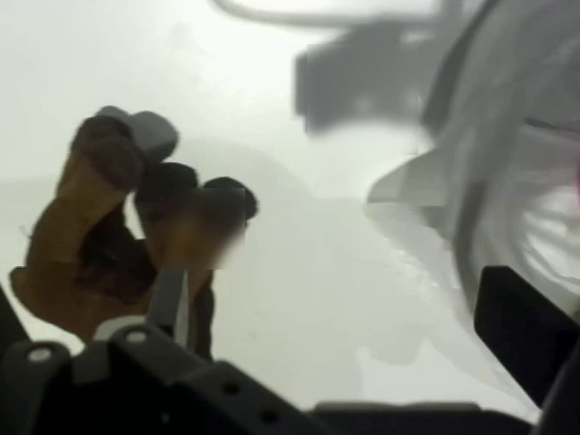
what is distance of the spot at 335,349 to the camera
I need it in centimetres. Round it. That's 35 centimetres.
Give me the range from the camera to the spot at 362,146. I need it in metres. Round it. Close to 0.28 metres.
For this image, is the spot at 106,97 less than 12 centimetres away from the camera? No.
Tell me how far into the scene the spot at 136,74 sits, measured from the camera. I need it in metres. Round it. About 0.28 metres.
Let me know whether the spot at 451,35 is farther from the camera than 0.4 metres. No.
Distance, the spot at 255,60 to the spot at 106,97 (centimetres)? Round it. Best guess: 9 centimetres.
